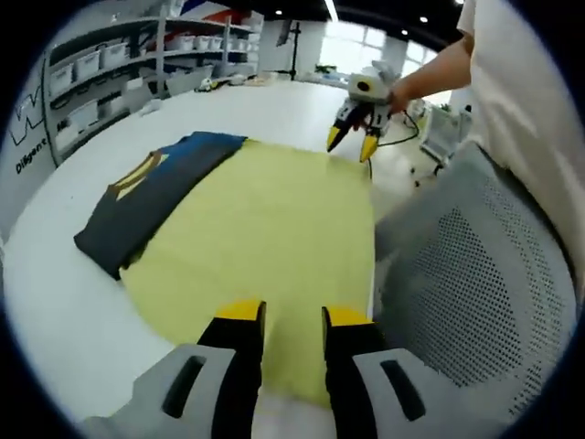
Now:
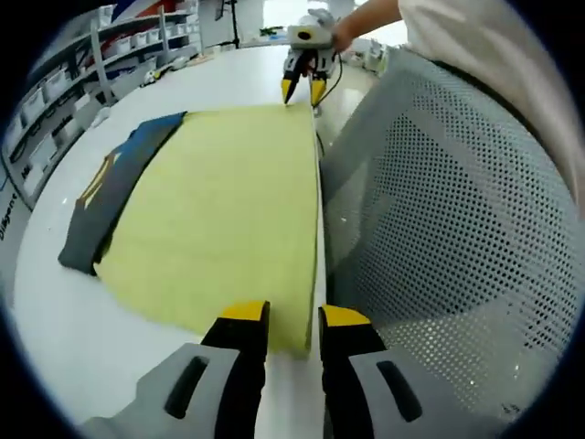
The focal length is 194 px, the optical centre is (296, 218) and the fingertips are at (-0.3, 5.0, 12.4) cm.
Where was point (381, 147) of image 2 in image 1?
[432, 231]
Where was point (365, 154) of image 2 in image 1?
[416, 233]
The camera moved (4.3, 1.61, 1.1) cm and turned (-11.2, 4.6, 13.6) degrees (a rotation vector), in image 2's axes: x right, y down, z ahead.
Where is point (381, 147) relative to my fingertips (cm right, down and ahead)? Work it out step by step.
In image 1: (432, 231)
Lens distortion: too large to triangulate
Depth by eye ≈ 14.7 cm
Right of the camera ≈ 7.3 cm
Down from the camera ≈ -6.1 cm
From the fingertips = (right, down, depth) − fingertips = (7.3, -6.1, 14.7) − (-0.3, 5.0, 12.4) = (7.6, -11.1, 2.3) cm
Is that point where the fingertips would close? no
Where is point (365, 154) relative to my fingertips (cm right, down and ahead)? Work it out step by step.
In image 1: (416, 233)
Lens distortion: too large to triangulate
Depth by eye ≈ 16.6 cm
Right of the camera ≈ 6.4 cm
Down from the camera ≈ -6.0 cm
From the fingertips = (right, down, depth) − fingertips = (6.4, -6.0, 16.6) − (-0.3, 5.0, 12.4) = (6.7, -11.0, 4.2) cm
Is that point where the fingertips would close? no
